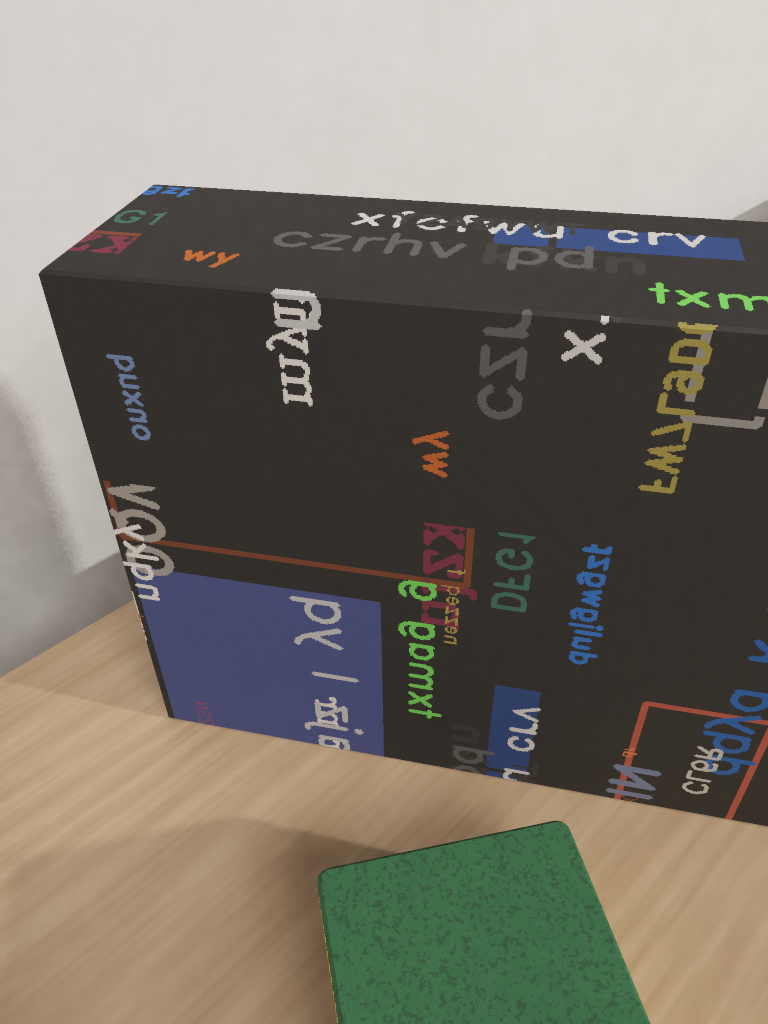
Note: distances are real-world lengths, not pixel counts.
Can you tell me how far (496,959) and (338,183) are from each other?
32.8 cm

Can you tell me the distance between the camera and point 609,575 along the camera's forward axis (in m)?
0.202

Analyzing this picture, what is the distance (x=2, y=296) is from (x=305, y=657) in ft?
0.575

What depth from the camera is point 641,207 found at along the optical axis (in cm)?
59.6

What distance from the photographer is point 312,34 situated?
34.0cm

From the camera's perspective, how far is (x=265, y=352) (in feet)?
0.601

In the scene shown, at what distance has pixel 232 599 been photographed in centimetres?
23.9

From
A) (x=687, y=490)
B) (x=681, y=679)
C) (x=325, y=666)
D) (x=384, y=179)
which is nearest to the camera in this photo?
(x=687, y=490)

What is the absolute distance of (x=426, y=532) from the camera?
0.206m

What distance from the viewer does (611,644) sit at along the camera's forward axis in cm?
21.7

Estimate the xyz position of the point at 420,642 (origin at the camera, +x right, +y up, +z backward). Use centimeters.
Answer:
(1.0, -3.7, -23.3)

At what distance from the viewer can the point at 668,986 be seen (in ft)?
0.715

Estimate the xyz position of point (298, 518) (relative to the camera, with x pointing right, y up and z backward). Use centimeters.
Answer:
(-2.2, -0.2, -21.3)

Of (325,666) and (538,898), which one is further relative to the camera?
(325,666)

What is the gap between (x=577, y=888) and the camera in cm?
20.1

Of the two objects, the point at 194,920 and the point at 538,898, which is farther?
the point at 194,920

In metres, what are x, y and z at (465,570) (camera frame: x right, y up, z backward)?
(0.021, -0.015, -0.212)

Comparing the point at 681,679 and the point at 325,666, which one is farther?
the point at 325,666

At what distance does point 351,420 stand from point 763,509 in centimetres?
9.4

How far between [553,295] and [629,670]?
4.20 inches

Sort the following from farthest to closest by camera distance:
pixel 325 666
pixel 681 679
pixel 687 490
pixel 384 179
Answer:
pixel 384 179 → pixel 325 666 → pixel 681 679 → pixel 687 490

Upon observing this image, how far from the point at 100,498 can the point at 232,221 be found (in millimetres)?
200

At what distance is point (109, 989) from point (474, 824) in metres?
0.112
